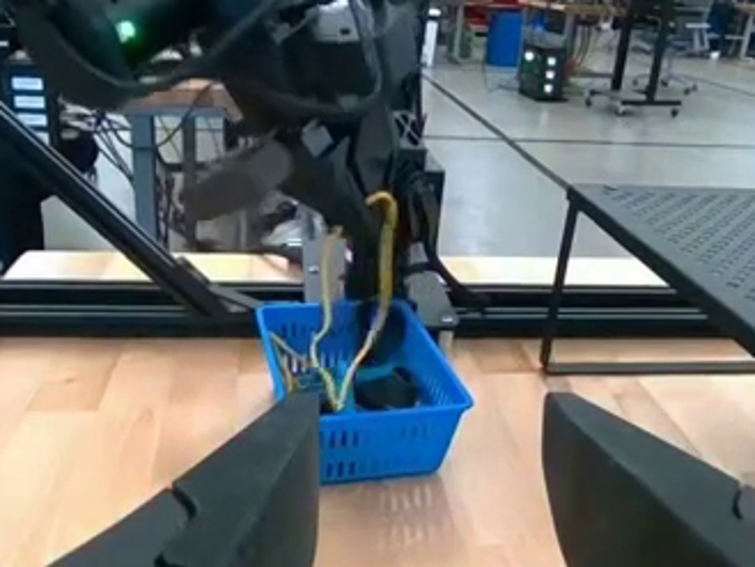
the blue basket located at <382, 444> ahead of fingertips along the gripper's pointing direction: 28.8 cm.
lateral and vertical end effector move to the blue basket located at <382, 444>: Left by 0.5 cm / down by 18.0 cm.
